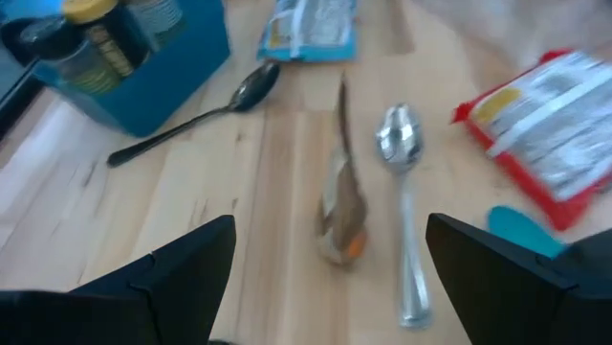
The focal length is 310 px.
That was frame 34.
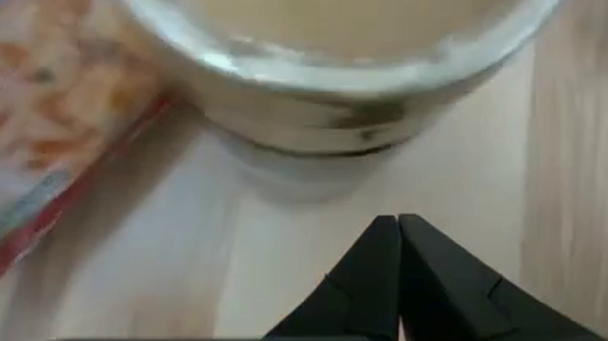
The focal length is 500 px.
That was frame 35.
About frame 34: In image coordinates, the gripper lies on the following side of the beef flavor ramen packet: left.
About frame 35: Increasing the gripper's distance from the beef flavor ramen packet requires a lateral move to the right.
